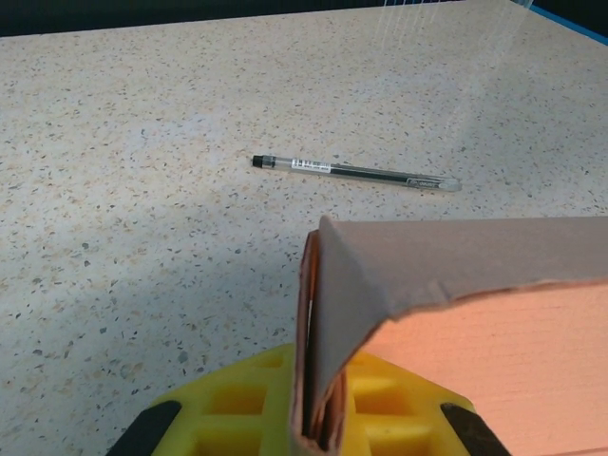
Along the gripper's forward direction, how far do the fingertips have left to the pen seen at (414, 180)? Use meters.
Answer:
0.172
Is the pen seen at (414, 180) located at the right of the gripper, in this picture?
Answer:
Yes.
